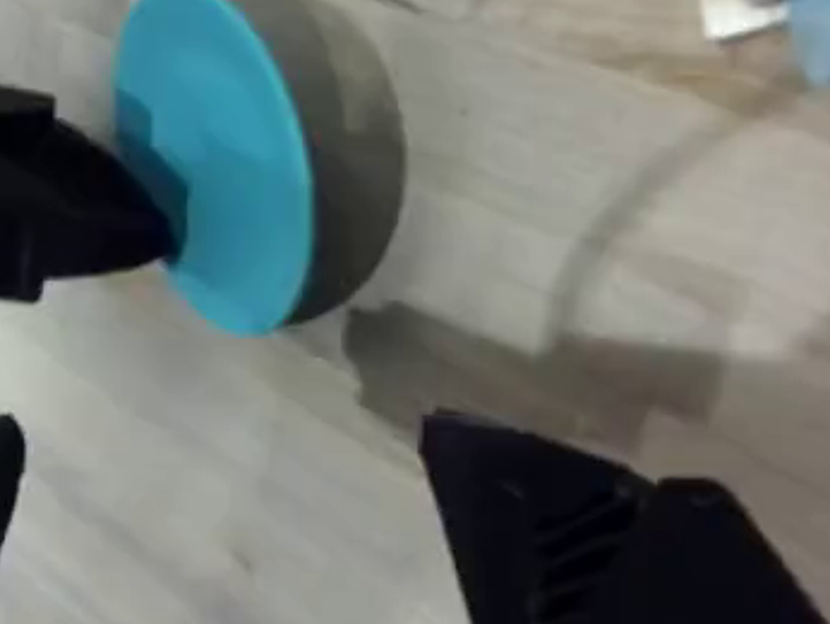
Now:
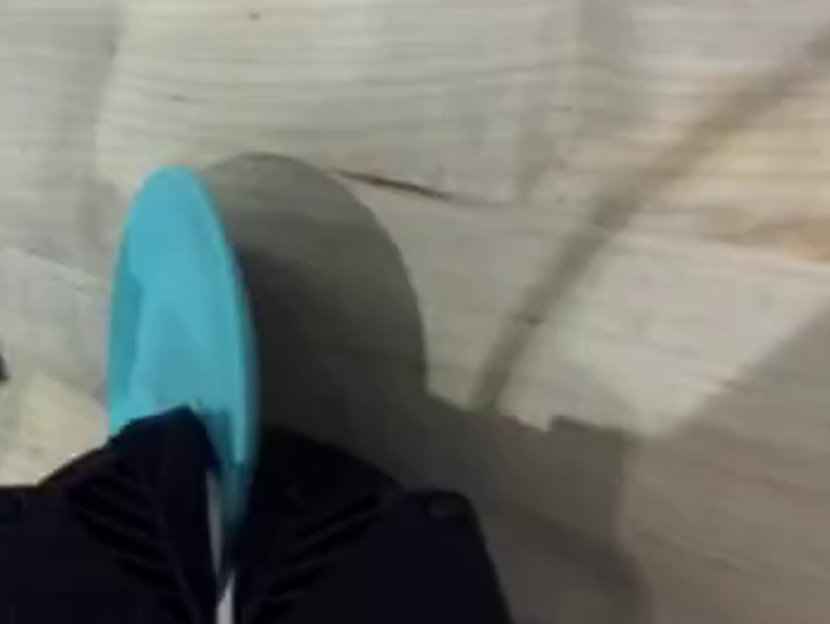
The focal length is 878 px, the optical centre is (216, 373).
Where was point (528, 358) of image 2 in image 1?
[455, 141]
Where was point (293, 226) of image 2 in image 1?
[294, 20]
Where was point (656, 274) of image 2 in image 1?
[553, 84]
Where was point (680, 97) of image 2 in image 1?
out of view
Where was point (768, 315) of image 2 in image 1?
[621, 121]
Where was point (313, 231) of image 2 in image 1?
[309, 25]
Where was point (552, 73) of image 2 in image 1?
out of view
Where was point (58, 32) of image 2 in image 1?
out of view
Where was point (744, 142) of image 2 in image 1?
out of view
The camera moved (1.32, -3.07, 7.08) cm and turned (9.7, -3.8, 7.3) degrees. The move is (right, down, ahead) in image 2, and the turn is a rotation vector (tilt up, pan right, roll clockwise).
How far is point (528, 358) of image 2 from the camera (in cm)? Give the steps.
Match in image 1: (455, 141)
Lens distortion: small
With the camera's turn undone = (455, 141) rotated by (-9.7, 3.8, -7.3) degrees = (488, 260)
Shift in y = 260 - 358 = -98 px
Pixels from centre = 260 - 373 = -113 px
Depth = (focal length · move down - pixels from centre · move ahead) / shift = (878 · (-3.07) - (-113) · 7.08) / (-98) = (-2695.46 - (-800.04)) / (-98) = -1895.42 / (-98) = 19.3 cm
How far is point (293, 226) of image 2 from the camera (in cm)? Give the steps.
Match in image 1: (294, 20)
Lens distortion: small
With the camera's turn undone = (294, 20) rotated by (-9.7, 3.8, -7.3) degrees = (313, 171)
Shift in y = 171 - 226 = -55 px
Pixels from centre = 171 - 373 = -202 px
Depth = (focal length · move down - pixels from centre · move ahead) / shift = (878 · (-3.07) - (-202) · 7.08) / (-55) = (-2695.46 - (-1430.16)) / (-55) = -1265.3 / (-55) = 23.0 cm
